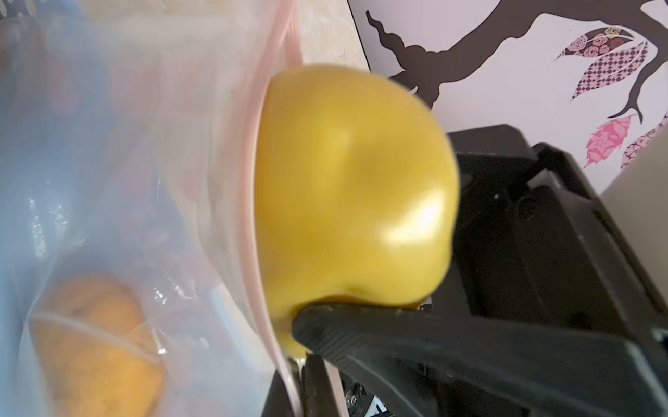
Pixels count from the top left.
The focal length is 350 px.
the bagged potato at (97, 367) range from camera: 179mm
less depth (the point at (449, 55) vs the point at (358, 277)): the point at (358, 277)
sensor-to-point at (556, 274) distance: 117mm
